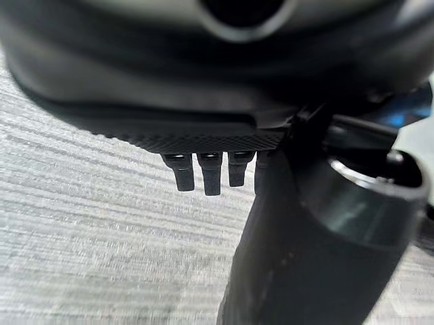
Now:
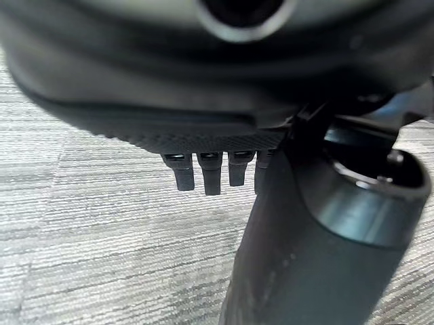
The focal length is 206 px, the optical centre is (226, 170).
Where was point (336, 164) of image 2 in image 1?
on the gripper
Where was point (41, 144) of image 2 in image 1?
out of view
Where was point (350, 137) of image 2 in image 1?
on the gripper
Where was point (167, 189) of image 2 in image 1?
[57, 238]
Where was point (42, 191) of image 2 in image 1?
out of view
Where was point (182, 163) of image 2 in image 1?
on the gripper
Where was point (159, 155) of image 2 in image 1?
[77, 194]
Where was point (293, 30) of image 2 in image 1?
on the gripper
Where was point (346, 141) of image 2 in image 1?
on the gripper
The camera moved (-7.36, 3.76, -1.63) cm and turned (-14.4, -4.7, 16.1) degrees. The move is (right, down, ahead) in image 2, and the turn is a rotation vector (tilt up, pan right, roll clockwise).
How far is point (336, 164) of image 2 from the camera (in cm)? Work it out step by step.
Same point in image 1: it moves with the camera, so can't triangulate
Depth ≈ 5.5 cm
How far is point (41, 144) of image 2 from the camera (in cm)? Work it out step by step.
Same point in image 1: out of view, so can't triangulate
Depth ≈ 31.4 cm
